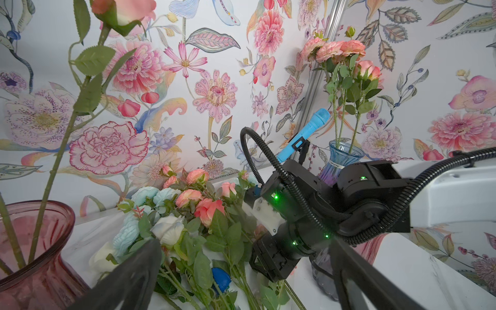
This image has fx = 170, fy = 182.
Estimate how much forward motion is left before the fingertips draw even with the pink-grey vase at pixel x=47, y=285. (Unit: millimetres) Just the number.

40

Teleop question: on the wrist feed, do I drive up or down to aim at the pink-grey vase at pixel x=47, y=285?

down

Which way should the end effector shift to line up with the white flower at pixel x=168, y=228, left or right?

left

After going 300 mm forward, am I still short of the white flower at pixel x=168, y=228?

nope

